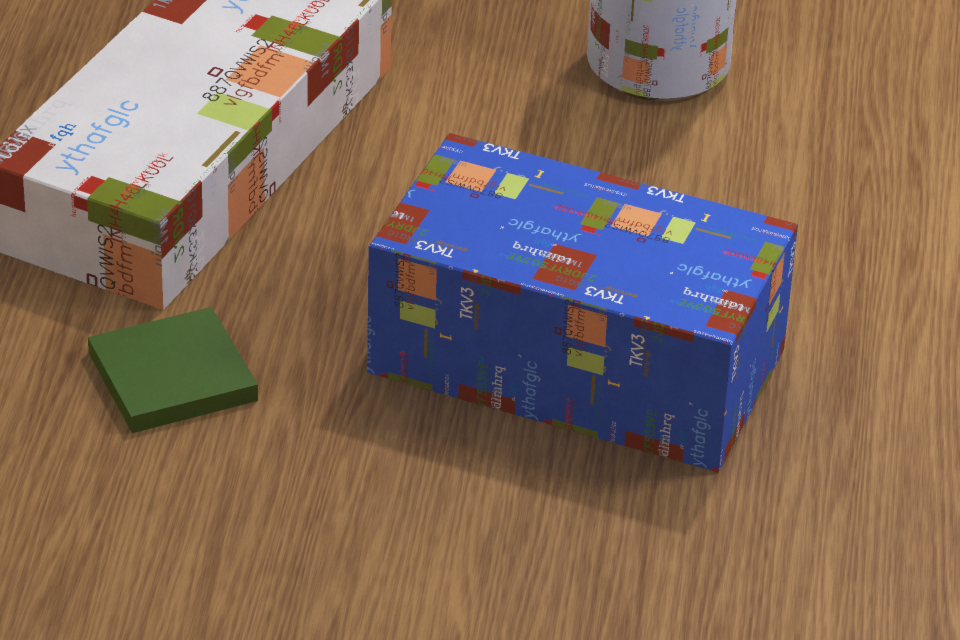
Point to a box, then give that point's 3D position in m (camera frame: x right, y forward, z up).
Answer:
(580, 300), at (0.040, 1.364, 0.008)

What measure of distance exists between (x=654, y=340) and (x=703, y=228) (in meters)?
0.07

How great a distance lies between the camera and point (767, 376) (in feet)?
4.70

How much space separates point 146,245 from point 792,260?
0.27 metres

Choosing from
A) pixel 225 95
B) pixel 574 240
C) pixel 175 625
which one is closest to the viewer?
pixel 175 625

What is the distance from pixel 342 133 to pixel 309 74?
5.1 cm

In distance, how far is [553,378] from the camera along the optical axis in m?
1.39

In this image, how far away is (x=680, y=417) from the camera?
1.38 meters

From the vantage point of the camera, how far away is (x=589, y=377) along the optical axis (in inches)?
54.52

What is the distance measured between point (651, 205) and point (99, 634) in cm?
29.7

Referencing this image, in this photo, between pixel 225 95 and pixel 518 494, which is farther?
pixel 225 95

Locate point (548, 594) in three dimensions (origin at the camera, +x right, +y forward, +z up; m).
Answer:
(0.027, 1.331, -0.108)

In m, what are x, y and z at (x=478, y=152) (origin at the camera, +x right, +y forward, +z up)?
(-0.001, 1.440, 0.071)

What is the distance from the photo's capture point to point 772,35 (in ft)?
5.38

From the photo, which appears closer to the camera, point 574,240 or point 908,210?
point 574,240

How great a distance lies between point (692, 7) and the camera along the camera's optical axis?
155.5cm

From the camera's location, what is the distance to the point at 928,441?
4.622 feet

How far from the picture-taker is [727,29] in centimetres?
158.1
